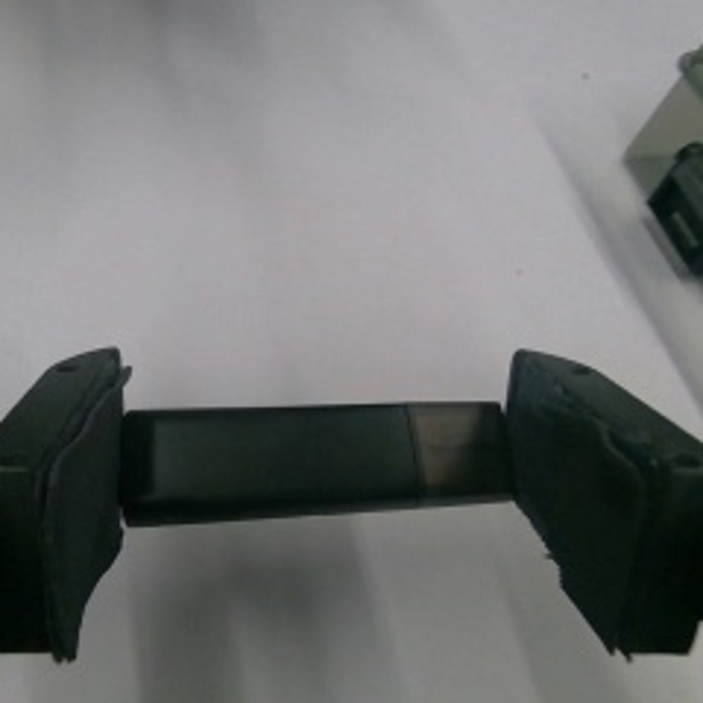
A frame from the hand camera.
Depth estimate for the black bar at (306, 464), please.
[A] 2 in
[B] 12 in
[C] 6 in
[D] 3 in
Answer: [D] 3 in
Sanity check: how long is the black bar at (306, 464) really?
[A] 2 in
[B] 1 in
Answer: [A] 2 in
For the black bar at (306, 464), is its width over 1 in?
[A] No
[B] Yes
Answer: [A] No
